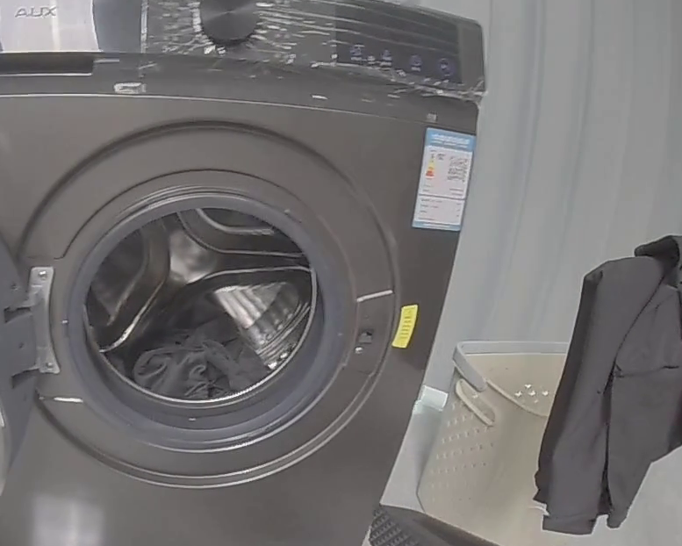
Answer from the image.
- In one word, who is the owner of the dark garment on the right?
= Unknown
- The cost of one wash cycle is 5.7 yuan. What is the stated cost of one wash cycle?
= The stated cost of one wash cycle is 5.7 yuan.
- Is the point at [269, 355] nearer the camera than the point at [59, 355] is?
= No
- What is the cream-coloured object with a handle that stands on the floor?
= It is a laundry basket.
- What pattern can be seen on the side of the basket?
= The side of the basket has a pattern of small holes.
